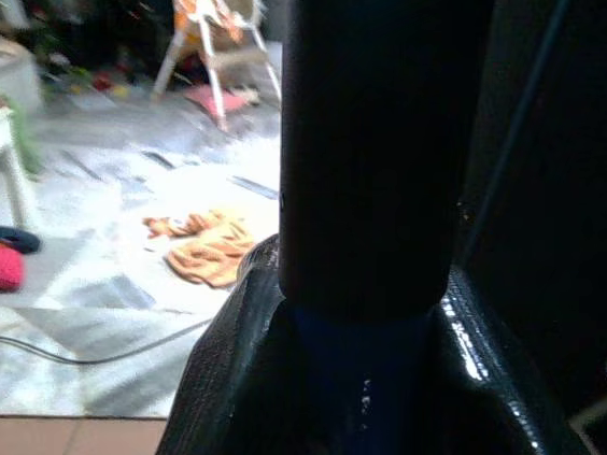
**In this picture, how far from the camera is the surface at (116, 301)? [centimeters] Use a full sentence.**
From the viewpoint of this photo, the surface at (116, 301) is 116.1 centimeters away.

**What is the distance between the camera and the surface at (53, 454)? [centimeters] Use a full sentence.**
From the lens, the surface at (53, 454) is about 82.7 centimeters away.

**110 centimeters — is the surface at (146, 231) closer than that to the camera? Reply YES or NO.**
NO

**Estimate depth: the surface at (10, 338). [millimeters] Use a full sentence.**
The surface at (10, 338) lies at roughly 1032 millimeters from the camera.

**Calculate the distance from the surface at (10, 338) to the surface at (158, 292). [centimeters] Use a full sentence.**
Taking depth into account, the surface at (10, 338) and the surface at (158, 292) are 35.1 centimeters apart.

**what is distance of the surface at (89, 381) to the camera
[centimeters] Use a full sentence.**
In this image, the depth of the surface at (89, 381) is roughly 95.9 centimeters.

